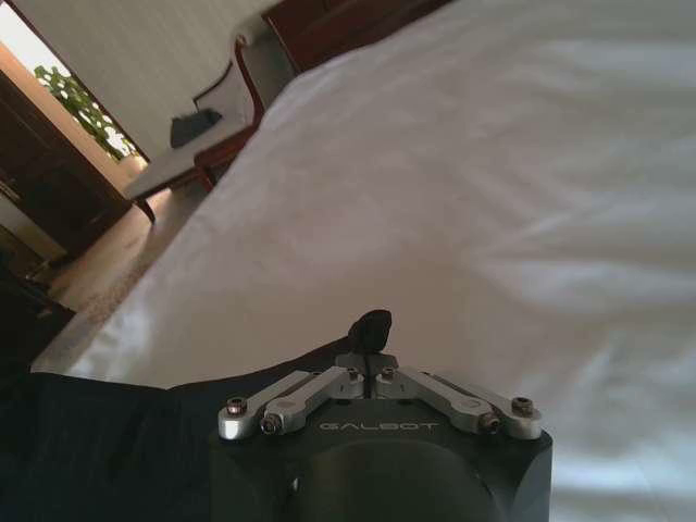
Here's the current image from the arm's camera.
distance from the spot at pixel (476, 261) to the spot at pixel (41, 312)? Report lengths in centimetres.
357.4 cm
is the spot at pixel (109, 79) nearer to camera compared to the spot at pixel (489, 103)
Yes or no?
no
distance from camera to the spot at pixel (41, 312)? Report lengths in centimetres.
309.0 cm
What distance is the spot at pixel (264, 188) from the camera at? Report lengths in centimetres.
82.3 cm
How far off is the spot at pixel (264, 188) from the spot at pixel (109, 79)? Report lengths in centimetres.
381.1 cm
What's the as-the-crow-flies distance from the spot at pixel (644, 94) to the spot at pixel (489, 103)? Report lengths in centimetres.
19.7 cm
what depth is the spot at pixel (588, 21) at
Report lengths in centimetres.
61.7 cm
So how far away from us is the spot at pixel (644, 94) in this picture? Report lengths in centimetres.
43.8 cm
